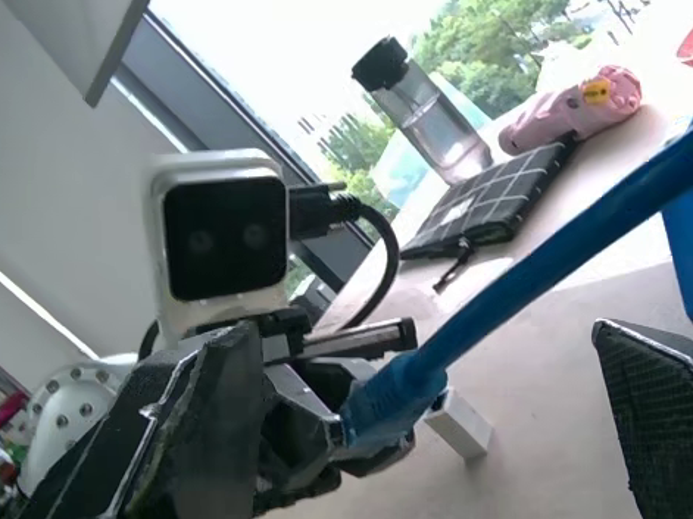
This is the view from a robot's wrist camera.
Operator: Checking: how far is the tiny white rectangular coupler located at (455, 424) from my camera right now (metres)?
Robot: 0.300 m.
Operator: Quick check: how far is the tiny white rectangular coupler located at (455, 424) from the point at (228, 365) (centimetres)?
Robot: 24.0 cm.
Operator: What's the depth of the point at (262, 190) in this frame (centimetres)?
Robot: 20.2 cm.
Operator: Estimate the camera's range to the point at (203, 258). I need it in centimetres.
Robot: 20.3 cm.
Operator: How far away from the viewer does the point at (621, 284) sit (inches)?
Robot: 12.7 in.
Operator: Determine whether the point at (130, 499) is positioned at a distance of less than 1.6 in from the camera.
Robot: No.
